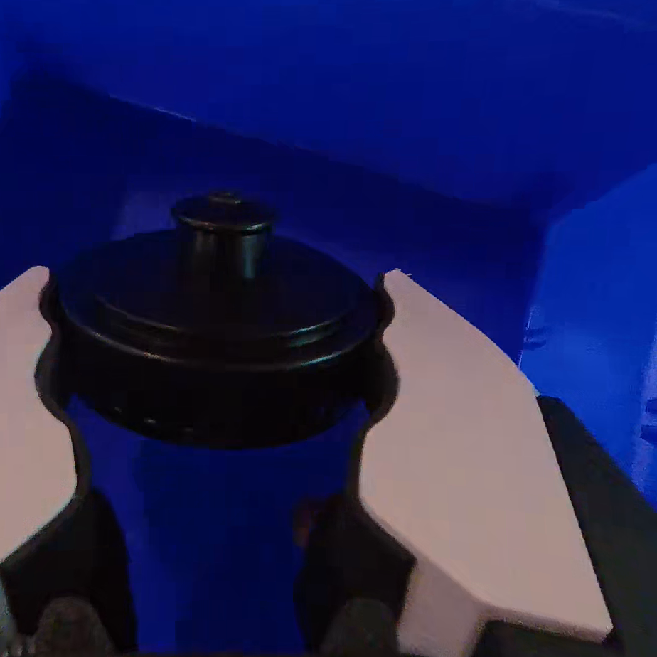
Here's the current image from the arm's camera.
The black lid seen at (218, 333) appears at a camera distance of 4 in.
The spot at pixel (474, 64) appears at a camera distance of 6 in.
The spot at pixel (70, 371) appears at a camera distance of 4 in.
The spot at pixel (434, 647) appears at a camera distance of 3 in.
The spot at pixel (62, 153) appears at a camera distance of 7 in.
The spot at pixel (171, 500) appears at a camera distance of 6 in.
